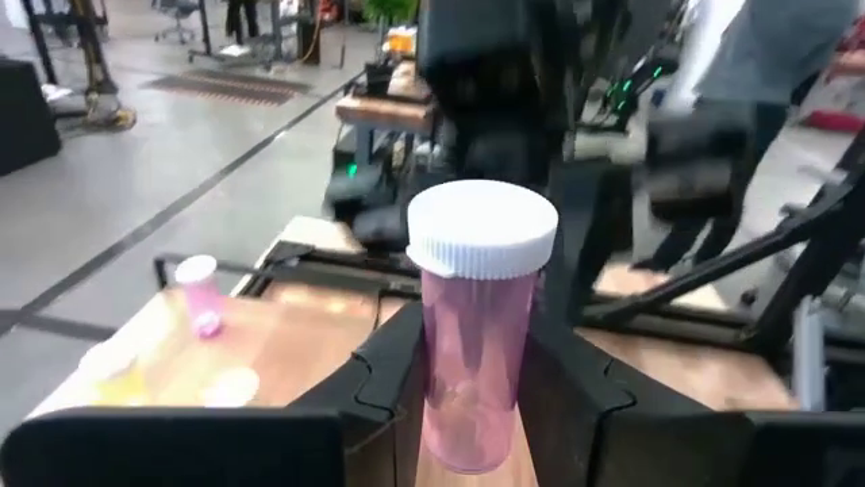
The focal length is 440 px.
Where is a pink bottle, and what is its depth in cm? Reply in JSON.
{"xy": [481, 222], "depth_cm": 7.6}
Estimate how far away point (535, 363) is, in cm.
8.4
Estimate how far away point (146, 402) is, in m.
0.276
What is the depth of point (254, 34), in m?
5.033
